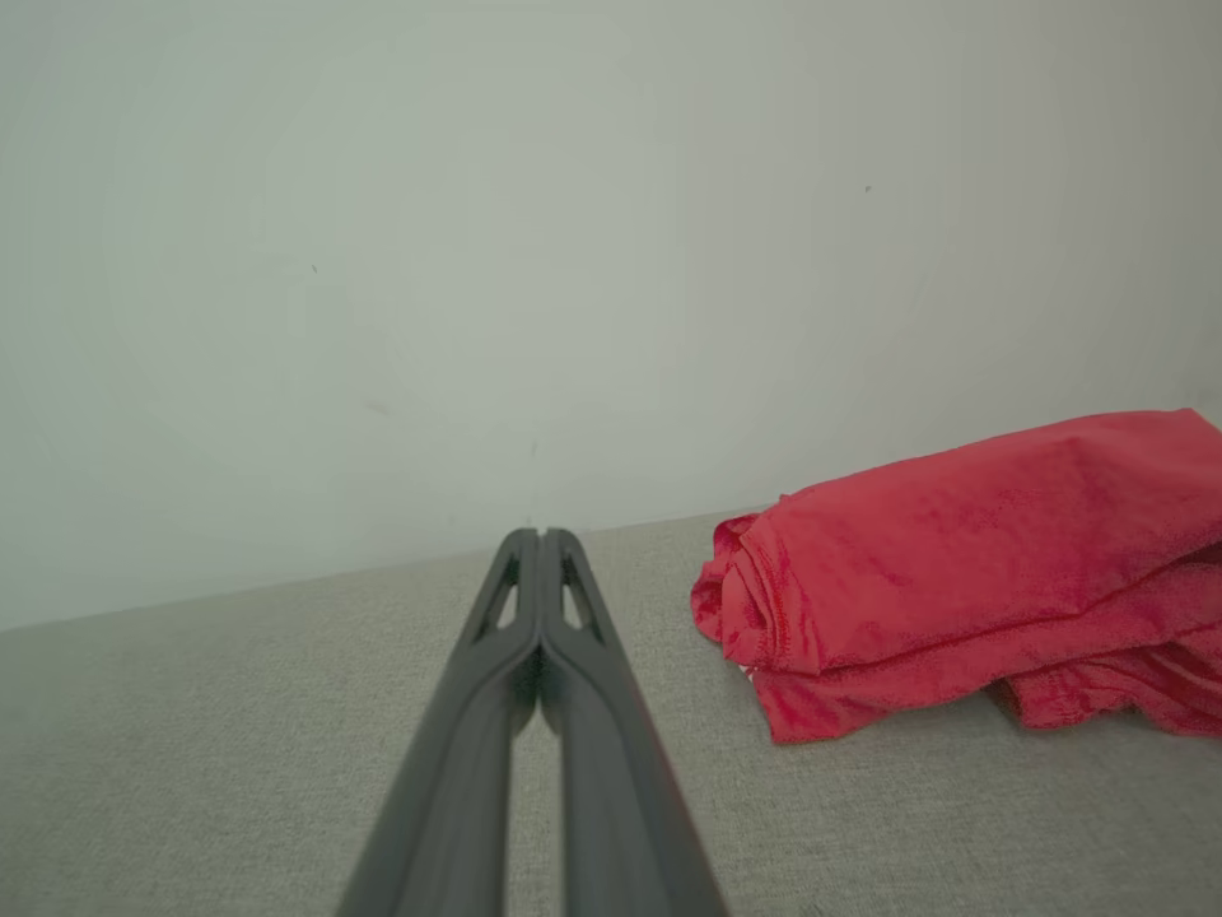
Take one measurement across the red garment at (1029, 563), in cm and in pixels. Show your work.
True size ~ 12.0 cm
Edges: (1026, 725), (1032, 430)
Apparent size = sqrt((1032 - 1026)**2 + (725 - 430)**2) = 295 px
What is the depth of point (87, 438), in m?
0.761
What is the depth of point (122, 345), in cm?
71.2
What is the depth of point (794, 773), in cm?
23.8
